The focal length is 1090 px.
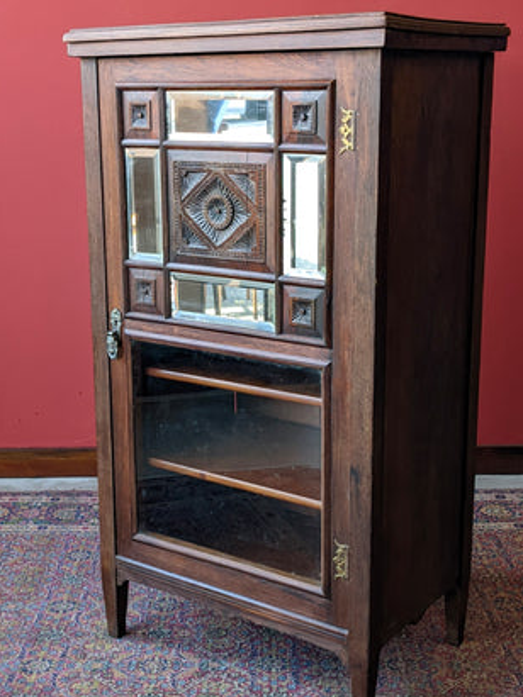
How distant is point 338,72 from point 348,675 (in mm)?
1235

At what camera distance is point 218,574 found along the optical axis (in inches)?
88.3

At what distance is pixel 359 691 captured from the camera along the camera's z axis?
2076 millimetres

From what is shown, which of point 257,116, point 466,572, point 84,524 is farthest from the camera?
point 84,524

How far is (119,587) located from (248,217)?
939 mm

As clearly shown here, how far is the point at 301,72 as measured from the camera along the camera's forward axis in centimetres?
191

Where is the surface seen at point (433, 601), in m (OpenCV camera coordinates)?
(0.37, 0.54, 2.32)

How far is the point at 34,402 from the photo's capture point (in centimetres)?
339

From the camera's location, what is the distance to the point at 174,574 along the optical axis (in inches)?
91.4

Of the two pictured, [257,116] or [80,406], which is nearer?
[257,116]

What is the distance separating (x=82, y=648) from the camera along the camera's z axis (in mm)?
2416

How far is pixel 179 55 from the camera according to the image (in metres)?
2.05

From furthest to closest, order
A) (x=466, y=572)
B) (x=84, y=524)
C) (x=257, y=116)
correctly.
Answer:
1. (x=84, y=524)
2. (x=466, y=572)
3. (x=257, y=116)

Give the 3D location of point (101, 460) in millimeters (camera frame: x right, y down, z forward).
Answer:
(-352, 246, 2370)

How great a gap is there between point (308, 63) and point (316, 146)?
14 centimetres

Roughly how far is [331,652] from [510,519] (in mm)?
1081

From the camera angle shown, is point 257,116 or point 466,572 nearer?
point 257,116

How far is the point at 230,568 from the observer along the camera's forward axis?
223 cm

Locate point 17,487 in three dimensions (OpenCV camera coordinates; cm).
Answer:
(-76, 43, 336)

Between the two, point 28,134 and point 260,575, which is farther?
point 28,134

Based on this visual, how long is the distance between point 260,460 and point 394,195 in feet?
2.03

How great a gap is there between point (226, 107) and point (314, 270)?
35 centimetres

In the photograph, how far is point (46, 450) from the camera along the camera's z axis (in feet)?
11.2
